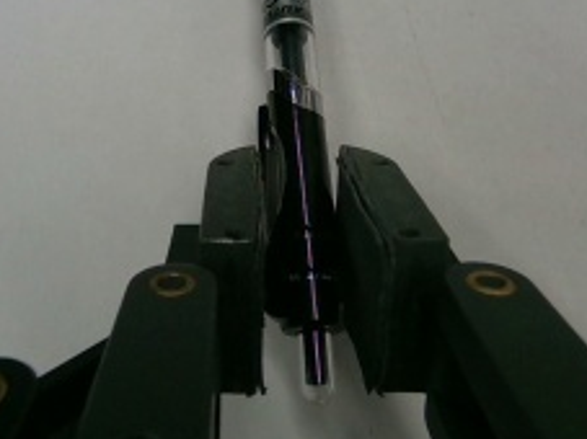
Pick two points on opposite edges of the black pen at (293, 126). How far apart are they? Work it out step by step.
Actual span ~ 1.1 cm
Edges: (261, 128), (321, 125)
Span in pixels = sqrt((321 - 261)**2 + (128 - 125)**2) = 60 px
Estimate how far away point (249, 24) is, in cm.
14.5
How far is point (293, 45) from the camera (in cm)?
11.1
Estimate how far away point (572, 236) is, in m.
0.117
